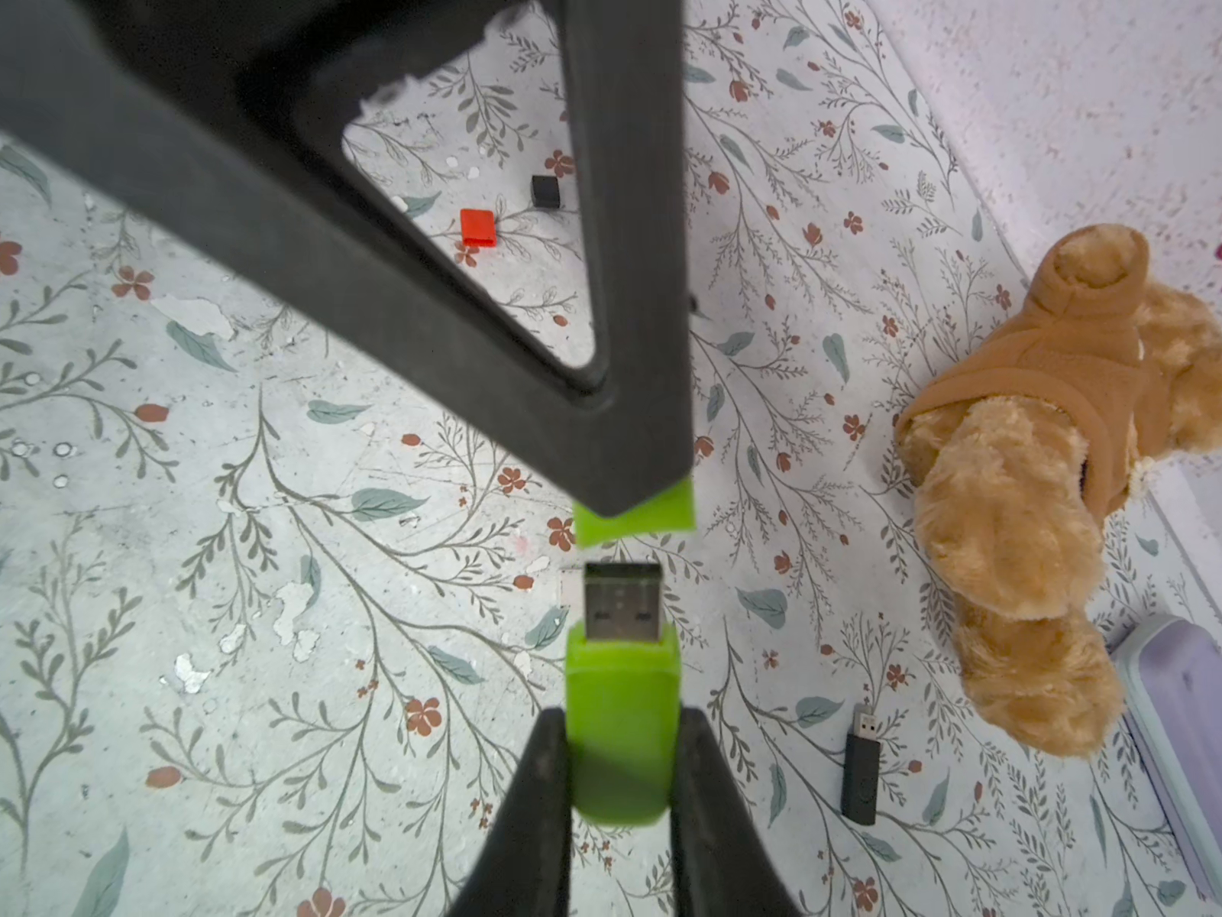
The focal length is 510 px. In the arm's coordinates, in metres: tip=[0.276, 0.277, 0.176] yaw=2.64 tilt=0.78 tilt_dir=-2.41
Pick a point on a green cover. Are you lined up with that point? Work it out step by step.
Green cover: at (635, 514)
Going straight down, the gripper lands at: (624, 741)
Gap right in the image ≈ -0.010 m, ignoring height (the point only appears right of the landing spot because of the viewpoint)
Gap up in the image ≈ 0.035 m
Image right, in the arm's axes = (cos(yaw), sin(yaw)) = (cos(2.64), sin(2.64)) = (-0.877, 0.481)
Image up, in the arm's axes = (-sin(yaw), cos(yaw)) = (-0.481, -0.877)
Move = gap right × image right + gap up × image up = -0.010 × (-0.877, 0.481) + 0.035 × (-0.481, -0.877) = (-0.008, -0.036) m
New position = tip + move = (0.276, 0.277) + (-0.008, -0.036) = (0.268, 0.241) m
Distance to move = √((-0.008)² + (-0.036)²) = 0.037 m
Lined up (within 0.02 m)? 0.037 ≥ 0.02, so no
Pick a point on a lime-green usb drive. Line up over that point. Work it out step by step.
Lime-green usb drive: at (622, 729)
Going straight down, the gripper lands at: (624, 741)
Gap right in the image ≈ -0.004 m
Gap up in the image ≈ 0.005 m
Image right, in the arm's axes = (cos(yaw), sin(yaw)) = (cos(2.64), sin(2.64)) = (-0.877, 0.481)
Image up, in the arm's axes = (-sin(yaw), cos(yaw)) = (-0.481, -0.877)
Move = gap right × image right + gap up × image up = -0.004 × (-0.877, 0.481) + 0.005 × (-0.481, -0.877) = (0.001, -0.006) m
New position = tip + move = (0.276, 0.277) + (0.001, -0.006) = (0.277, 0.271) m
Distance to move = √(0.001² + (-0.006)²) = 0.006 m
Lined up already (within 0.02 m)? 0.006 < 0.02, so yes
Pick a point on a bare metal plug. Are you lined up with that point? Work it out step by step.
Bare metal plug: at (622, 599)
Going straight down, the gripper lands at: (624, 741)
Gap right in the image ≈ -0.006 m
Gap up in the image ≈ 0.024 m
Image right, in the arm's axes = (cos(yaw), sin(yaw)) = (cos(2.64), sin(2.64)) = (-0.877, 0.481)
Image up, in the arm's axes = (-sin(yaw), cos(yaw)) = (-0.481, -0.877)
Move = gap right × image right + gap up × image up = -0.006 × (-0.877, 0.481) + 0.024 × (-0.481, -0.877) = (-0.006, -0.024) m
New position = tip + move = (0.276, 0.277) + (-0.006, -0.024) = (0.270, 0.253) m
Distance to move = √((-0.006)² + (-0.024)²) = 0.025 m
Lined up (within 0.02 m)? 0.025 ≥ 0.02, so no
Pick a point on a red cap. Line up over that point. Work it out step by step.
Red cap: at (477, 226)
Going straight down, the gripper lands at: (624, 741)
Gap right in the image ≈ -0.034 m
Gap up in the image ≈ 0.198 m
Image right, in the arm's axes = (cos(yaw), sin(yaw)) = (cos(2.64), sin(2.64)) = (-0.877, 0.481)
Image up, in the arm's axes = (-sin(yaw), cos(yaw)) = (-0.481, -0.877)
Move = gap right × image right + gap up × image up = -0.034 × (-0.877, 0.481) + 0.198 × (-0.481, -0.877) = (-0.065, -0.190) m
New position = tip + move = (0.276, 0.277) + (-0.065, -0.190) = (0.211, 0.087) m
Distance to move = √((-0.065)² + (-0.190)²) = 0.201 m
Lined up already (within 0.02 m)? 0.201 ≥ 0.02, so no
